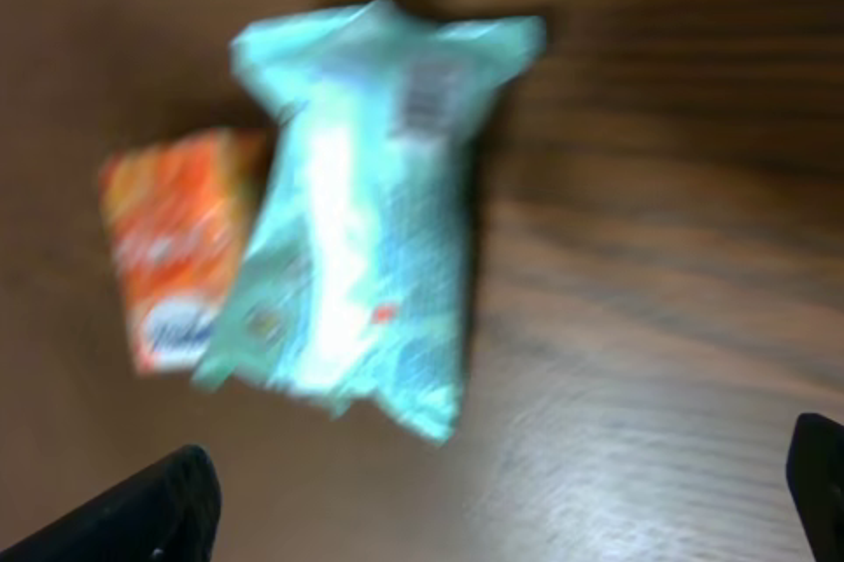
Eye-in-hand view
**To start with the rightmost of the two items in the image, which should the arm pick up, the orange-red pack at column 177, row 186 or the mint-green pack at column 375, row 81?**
the mint-green pack

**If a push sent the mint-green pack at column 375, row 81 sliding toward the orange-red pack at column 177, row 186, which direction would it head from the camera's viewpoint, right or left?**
left

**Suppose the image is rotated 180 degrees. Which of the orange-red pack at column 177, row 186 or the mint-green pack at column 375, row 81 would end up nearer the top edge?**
the orange-red pack

